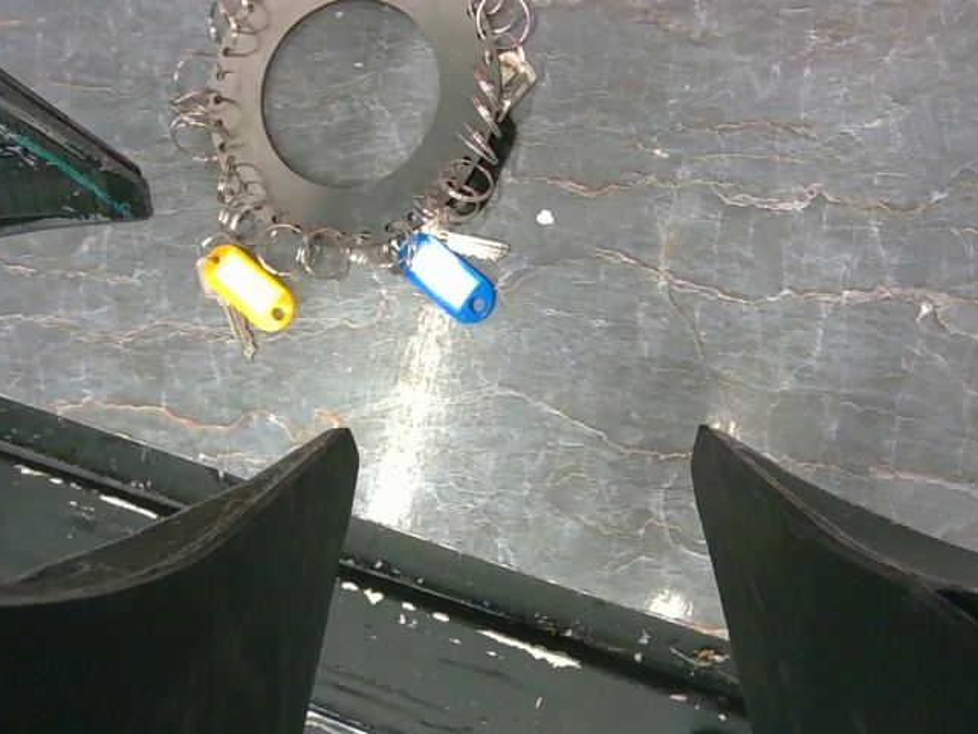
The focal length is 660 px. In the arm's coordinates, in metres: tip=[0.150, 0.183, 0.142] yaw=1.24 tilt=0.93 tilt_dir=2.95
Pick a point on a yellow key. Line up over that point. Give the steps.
Yellow key: pixel (240, 282)
Where the gripper would land: (582, 419)
Error right in the picture: about -0.155 m
Error up in the picture: about 0.063 m
Picture right, in the arm's axes = (cos(yaw), sin(yaw)) = (cos(1.24), sin(1.24)) = (0.325, 0.946)
Picture up, in the arm's axes = (-sin(yaw), cos(yaw)) = (-0.946, 0.325)
Move = error right * picture right + error up * picture up = -0.155 * (0.325, 0.946) + 0.063 * (-0.946, 0.325) = (-0.110, -0.126) m
Goal = tip + move = (0.150, 0.183) + (-0.110, -0.126) = (0.040, 0.057) m
Length of the move = sqrt((-0.110)^2 + (-0.126)^2) = 0.167 m
Already lined up (within 0.02 m)? 0.167 >= 0.02, so no
